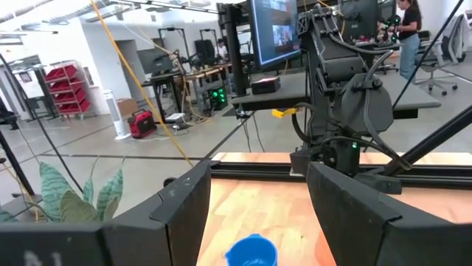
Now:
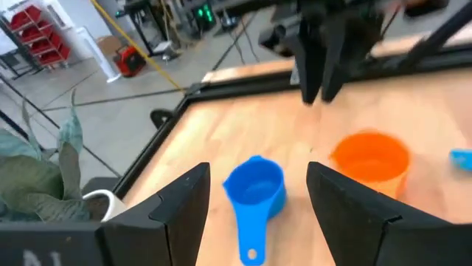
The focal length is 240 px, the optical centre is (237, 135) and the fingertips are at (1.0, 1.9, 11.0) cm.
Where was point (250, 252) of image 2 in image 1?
out of view
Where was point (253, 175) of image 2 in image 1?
[251, 251]
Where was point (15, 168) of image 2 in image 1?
[79, 210]
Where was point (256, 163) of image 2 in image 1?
[255, 241]
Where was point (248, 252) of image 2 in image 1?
out of view
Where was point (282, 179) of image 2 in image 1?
[275, 258]
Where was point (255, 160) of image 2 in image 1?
[254, 238]
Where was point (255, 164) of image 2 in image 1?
[254, 241]
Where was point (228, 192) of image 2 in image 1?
[229, 263]
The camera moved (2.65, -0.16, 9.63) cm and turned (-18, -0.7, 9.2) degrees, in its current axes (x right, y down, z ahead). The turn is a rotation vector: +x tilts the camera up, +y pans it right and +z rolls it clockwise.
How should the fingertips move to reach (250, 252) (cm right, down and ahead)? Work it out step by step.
Same point in image 1: out of view, so can't triangulate
Depth ≈ 26.7 cm
Right of the camera ≈ 1.4 cm
Down from the camera ≈ 13.2 cm
From the fingertips = (right, down, depth) − fingertips = (1.4, 13.2, 26.7) − (1.0, 1.9, 11.0) = (0.4, 11.3, 15.7) cm
Between the fingers? no
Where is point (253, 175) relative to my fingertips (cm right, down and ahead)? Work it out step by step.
Same point in image 1: (251, 251)
Lens distortion: small
With the camera's turn undone = (251, 251) rotated by (18, 0.7, -9.2) degrees = (264, 165)
Disparity in x = 264 − 253 = 11 px
Pixels from centre = 264 − 237 = 27 px
Depth = (focal length × move right − pixels from centre × move ahead) ÷ disparity = (240 × 2.65 − 27 × 9.63) ÷ 11 = (636 − 260.01) ÷ 11 = 375.99 ÷ 11 = 34.2 cm
Right of the camera = (x − centre x) × depth ÷ focal length = (253 − 237) × 34.2 ÷ 240 = 2.3 cm
Down from the camera = (y − centre y) × depth ÷ focal length = (175 − 135) × 34.2 ÷ 240 = 5.7 cm
From the fingertips = (right, down, depth) − fingertips = (2.3, 5.7, 34.2) − (1.0, 1.9, 11.0) = (1.3, 3.8, 23.2) cm
Between the fingers? no
